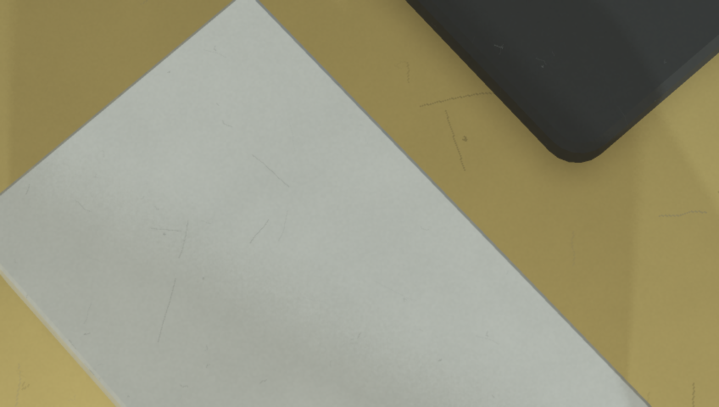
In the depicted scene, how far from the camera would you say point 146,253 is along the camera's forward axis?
0.388 m

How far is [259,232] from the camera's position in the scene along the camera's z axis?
0.389 metres

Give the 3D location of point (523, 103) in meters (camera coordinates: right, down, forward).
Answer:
(0.041, -0.025, 0.443)

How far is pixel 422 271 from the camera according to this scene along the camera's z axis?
0.386m

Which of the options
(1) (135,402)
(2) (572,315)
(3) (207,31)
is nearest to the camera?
(1) (135,402)

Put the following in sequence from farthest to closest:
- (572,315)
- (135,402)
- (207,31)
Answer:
(572,315)
(207,31)
(135,402)

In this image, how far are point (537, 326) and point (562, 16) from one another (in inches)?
3.94

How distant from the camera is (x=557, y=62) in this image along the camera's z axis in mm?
445

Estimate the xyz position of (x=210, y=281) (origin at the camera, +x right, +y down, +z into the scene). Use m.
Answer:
(-0.032, 0.017, 0.386)

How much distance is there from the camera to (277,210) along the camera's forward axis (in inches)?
15.37

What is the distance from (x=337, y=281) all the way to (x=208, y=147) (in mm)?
42

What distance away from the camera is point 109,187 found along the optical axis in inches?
15.43

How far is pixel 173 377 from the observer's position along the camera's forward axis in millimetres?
380

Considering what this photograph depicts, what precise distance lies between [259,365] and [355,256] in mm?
32

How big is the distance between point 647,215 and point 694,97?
35mm

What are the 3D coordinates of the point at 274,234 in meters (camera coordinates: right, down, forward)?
(-0.019, 0.007, 0.389)

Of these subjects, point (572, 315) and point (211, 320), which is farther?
point (572, 315)

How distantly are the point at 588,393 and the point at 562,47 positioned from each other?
10.5 centimetres

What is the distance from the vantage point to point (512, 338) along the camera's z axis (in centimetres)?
38.2

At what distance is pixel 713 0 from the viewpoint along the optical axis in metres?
0.450

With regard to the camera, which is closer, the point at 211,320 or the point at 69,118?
the point at 211,320

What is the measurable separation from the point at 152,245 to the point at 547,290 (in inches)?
4.21
